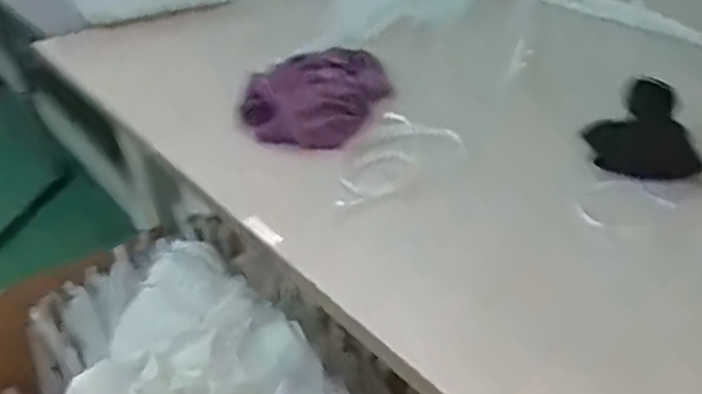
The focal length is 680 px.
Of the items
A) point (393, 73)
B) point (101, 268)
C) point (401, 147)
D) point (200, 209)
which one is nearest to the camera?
point (401, 147)

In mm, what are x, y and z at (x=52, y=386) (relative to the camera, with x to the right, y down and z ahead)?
(-452, 287, 1034)

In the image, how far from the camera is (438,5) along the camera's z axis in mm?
1089

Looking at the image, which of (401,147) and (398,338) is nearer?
(398,338)

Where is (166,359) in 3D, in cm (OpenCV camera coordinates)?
(-19.1, 16.8, 71.0)

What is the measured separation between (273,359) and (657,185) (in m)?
0.388

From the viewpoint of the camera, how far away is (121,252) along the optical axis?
95.7cm

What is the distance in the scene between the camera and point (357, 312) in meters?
0.586

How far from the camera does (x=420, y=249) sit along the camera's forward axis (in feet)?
1.976

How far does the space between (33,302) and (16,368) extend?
169 mm

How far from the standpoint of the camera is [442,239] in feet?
1.992

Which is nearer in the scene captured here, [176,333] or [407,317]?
[407,317]

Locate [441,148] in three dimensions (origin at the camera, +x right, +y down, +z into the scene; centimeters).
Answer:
(8.6, -4.6, 64.7)

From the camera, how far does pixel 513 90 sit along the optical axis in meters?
0.697

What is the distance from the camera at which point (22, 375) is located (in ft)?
3.358

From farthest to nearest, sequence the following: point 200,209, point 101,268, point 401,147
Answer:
point 200,209, point 101,268, point 401,147

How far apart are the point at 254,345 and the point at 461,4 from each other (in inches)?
27.83

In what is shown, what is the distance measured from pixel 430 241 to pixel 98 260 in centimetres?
54.1

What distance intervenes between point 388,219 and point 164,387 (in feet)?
0.933

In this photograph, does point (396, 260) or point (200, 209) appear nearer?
point (396, 260)

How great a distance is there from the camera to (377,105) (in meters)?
0.743

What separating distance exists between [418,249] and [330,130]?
0.569 feet

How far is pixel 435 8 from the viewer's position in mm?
1091
